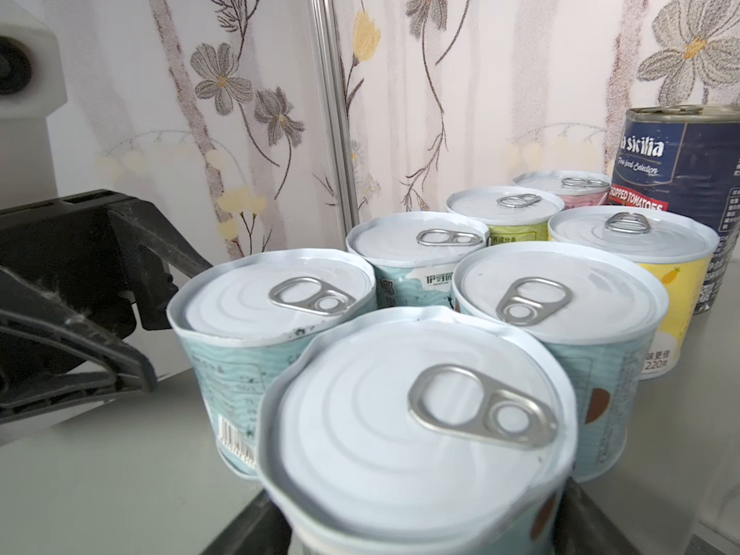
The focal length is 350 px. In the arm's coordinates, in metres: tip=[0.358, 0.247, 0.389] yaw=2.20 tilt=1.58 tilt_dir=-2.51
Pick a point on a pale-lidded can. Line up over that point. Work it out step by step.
Pale-lidded can: pixel (418, 438)
Spot straight below the gripper: (415, 497)
Gap right in the image ≈ 0.002 m
Gap up in the image ≈ -0.008 m (measured in the arm's xy plane; from this camera angle, the point appears above the landing spot)
Image right, in the arm's axes = (cos(yaw), sin(yaw)) = (cos(2.20), sin(2.20)) = (-0.589, 0.808)
Image up, in the arm's axes = (-sin(yaw), cos(yaw)) = (-0.808, -0.589)
Move = gap right × image right + gap up × image up = 0.002 × (-0.589, 0.808) + (-0.008) × (-0.808, -0.589) = (0.005, 0.006) m
Target = tip + move = (0.358, 0.247) + (0.005, 0.006) = (0.363, 0.253) m
Distance to move = √(0.005² + 0.006²) = 0.008 m
Lined up to begin with (within 0.02 m)? 0.008 < 0.02, so yes
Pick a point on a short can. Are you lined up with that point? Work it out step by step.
Short can: pixel (662, 240)
Spot straight below the gripper: (415, 497)
Gap right in the image ≈ 0.119 m
Gap up in the image ≈ 0.097 m
Image right, in the arm's axes = (cos(yaw), sin(yaw)) = (cos(2.20), sin(2.20)) = (-0.589, 0.808)
Image up, in the arm's axes = (-sin(yaw), cos(yaw)) = (-0.808, -0.589)
Move = gap right × image right + gap up × image up = 0.119 × (-0.589, 0.808) + 0.097 × (-0.808, -0.589) = (-0.148, 0.039) m
Target = tip + move = (0.358, 0.247) + (-0.148, 0.039) = (0.210, 0.286) m
Distance to move = √((-0.148)² + 0.039²) = 0.153 m
Lined up (within 0.02 m)? 0.153 ≥ 0.02, so no
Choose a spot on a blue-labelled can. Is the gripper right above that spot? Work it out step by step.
Blue-labelled can: pixel (414, 246)
Spot straight below the gripper: (415, 497)
Gap right in the image ≈ 0.001 m
Gap up in the image ≈ 0.105 m
Image right, in the arm's axes = (cos(yaw), sin(yaw)) = (cos(2.20), sin(2.20)) = (-0.589, 0.808)
Image up, in the arm's axes = (-sin(yaw), cos(yaw)) = (-0.808, -0.589)
Move = gap right × image right + gap up × image up = 0.001 × (-0.589, 0.808) + 0.105 × (-0.808, -0.589) = (-0.085, -0.061) m
Target = tip + move = (0.358, 0.247) + (-0.085, -0.061) = (0.273, 0.186) m
Distance to move = √((-0.085)² + (-0.061)²) = 0.105 m
Lined up (within 0.02 m)? 0.105 ≥ 0.02, so no
